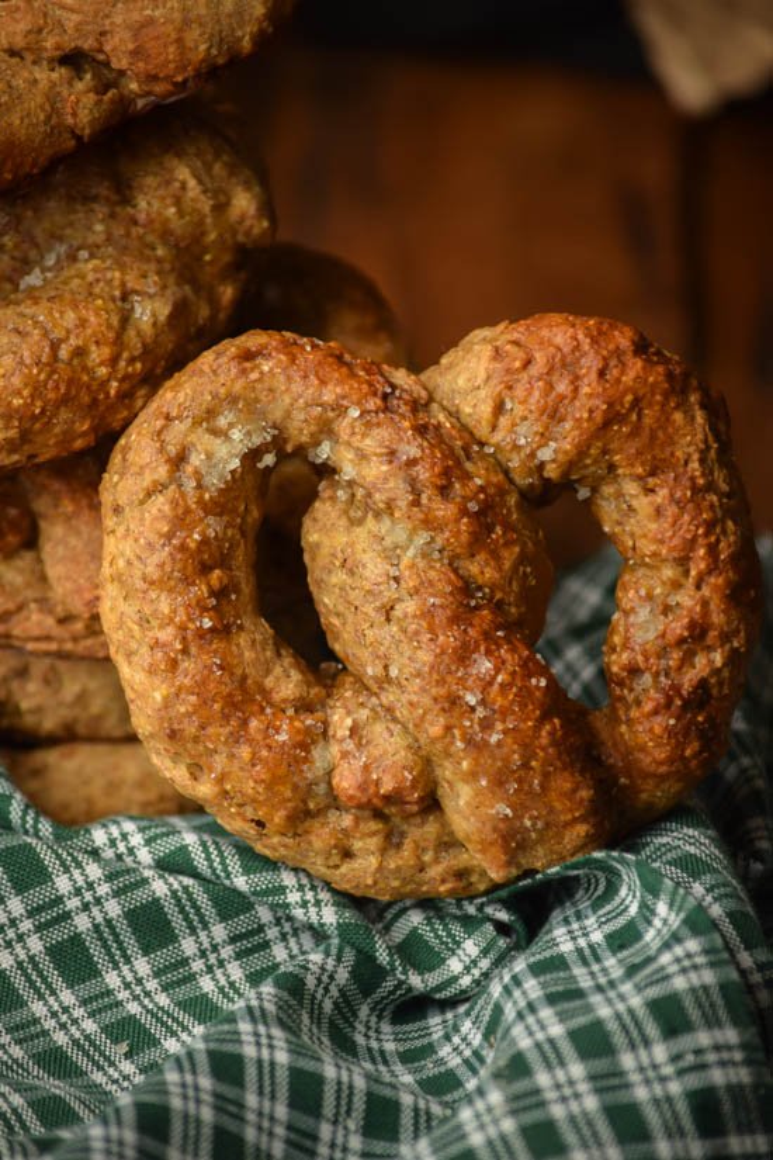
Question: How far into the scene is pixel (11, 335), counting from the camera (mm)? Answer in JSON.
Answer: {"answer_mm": 366}

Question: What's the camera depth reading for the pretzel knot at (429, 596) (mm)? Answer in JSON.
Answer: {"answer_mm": 361}

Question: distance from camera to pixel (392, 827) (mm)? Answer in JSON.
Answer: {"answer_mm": 373}

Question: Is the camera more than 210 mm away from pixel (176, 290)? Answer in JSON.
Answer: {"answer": true}

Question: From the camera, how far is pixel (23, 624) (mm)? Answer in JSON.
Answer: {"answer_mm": 403}

